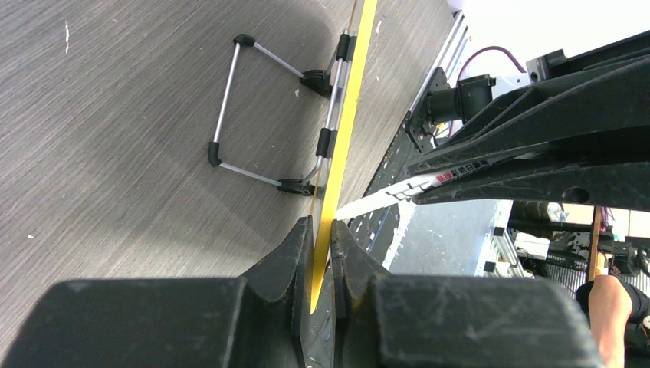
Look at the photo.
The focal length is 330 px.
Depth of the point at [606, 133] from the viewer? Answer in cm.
roughly 14.3 cm
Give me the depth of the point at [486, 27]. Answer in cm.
roughly 80.1 cm
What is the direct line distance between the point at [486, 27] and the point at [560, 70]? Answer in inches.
roughly 29.7 in
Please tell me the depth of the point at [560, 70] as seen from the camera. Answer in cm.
roughly 17.6 cm
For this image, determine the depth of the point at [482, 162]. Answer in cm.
roughly 17.5 cm
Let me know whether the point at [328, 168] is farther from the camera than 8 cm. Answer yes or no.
yes
